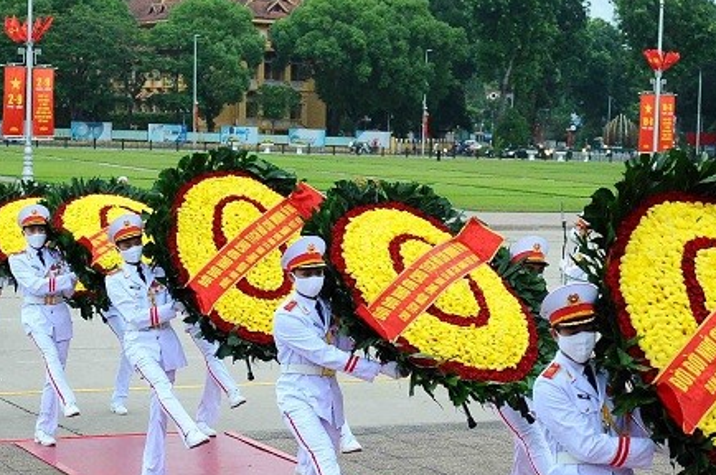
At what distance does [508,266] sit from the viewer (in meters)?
10.5

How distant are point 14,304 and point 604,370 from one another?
19230mm

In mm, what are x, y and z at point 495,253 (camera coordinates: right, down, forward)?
(940, 107, 10328)

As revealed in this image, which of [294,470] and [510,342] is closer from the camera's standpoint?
[510,342]

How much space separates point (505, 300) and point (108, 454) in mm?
4918

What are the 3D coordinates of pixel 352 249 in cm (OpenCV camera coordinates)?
(-4, 8, 1026)

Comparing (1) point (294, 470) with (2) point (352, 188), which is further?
(1) point (294, 470)

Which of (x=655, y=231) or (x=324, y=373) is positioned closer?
(x=655, y=231)

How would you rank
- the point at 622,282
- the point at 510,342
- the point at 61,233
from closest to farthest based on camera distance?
the point at 622,282
the point at 510,342
the point at 61,233

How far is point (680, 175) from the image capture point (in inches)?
304

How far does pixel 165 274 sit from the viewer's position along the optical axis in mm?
12082

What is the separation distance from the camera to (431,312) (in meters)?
9.71

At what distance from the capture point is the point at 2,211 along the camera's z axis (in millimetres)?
15370

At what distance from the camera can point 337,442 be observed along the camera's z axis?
10140 mm

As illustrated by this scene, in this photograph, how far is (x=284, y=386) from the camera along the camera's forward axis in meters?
9.97

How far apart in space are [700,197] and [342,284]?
299cm

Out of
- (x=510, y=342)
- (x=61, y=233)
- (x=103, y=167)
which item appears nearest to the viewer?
(x=510, y=342)

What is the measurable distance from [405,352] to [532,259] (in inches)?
74.3

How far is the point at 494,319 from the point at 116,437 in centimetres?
567

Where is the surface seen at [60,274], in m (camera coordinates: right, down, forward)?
(-2.73, 0.34, 14.05)

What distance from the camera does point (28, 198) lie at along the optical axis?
15470 millimetres

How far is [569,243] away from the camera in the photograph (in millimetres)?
34015

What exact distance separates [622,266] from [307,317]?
302cm
